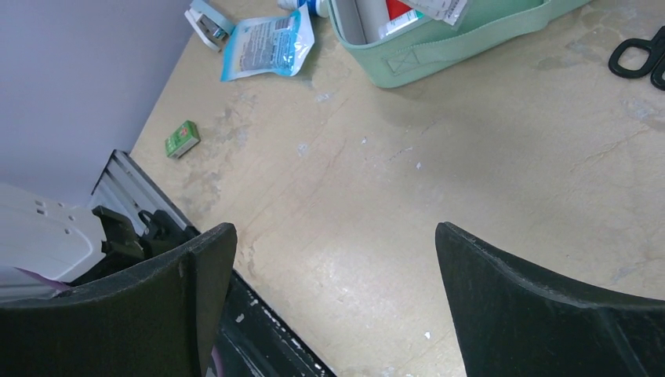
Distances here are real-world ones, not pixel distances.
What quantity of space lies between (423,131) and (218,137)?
1.007 feet

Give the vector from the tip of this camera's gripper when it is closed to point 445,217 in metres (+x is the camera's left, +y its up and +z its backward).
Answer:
(-0.106, -0.008, -0.181)

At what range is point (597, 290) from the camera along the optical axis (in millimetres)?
76

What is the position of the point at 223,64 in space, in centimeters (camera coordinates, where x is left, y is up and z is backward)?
(17.9, 20.1, -52.7)

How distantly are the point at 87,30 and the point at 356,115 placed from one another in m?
0.440

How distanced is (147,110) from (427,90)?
20.72 inches

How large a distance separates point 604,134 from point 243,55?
448 mm

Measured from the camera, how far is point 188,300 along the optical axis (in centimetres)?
10.3

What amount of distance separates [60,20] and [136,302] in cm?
59.7

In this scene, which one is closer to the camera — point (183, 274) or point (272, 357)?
point (183, 274)

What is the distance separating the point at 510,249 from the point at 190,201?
43.4 cm

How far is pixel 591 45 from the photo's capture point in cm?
29.7

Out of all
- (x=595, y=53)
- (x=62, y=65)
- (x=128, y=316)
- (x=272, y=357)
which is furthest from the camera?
(x=62, y=65)

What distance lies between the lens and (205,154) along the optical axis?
514mm

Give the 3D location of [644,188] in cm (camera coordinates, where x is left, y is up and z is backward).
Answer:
(-23.9, 0.4, -26.3)

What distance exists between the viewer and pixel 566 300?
6.6cm

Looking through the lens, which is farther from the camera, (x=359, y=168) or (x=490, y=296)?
(x=359, y=168)

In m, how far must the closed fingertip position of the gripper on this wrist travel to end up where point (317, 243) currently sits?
0.249

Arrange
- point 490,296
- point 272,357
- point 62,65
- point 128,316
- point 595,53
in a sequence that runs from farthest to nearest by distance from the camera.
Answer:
point 62,65 → point 272,357 → point 595,53 → point 490,296 → point 128,316

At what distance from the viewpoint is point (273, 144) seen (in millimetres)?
453

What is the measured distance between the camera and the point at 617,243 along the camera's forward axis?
0.265m

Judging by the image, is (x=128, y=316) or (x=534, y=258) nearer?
(x=128, y=316)

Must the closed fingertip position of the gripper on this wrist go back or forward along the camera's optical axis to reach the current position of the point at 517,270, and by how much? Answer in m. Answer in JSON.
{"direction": "back", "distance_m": 0.059}

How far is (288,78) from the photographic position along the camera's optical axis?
18.10 inches

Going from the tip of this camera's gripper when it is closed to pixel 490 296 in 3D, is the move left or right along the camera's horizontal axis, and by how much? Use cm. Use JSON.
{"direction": "right", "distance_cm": 4.5}

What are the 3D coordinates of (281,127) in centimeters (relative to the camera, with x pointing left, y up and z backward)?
(7.5, 8.8, -45.1)

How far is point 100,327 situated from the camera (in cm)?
6.5
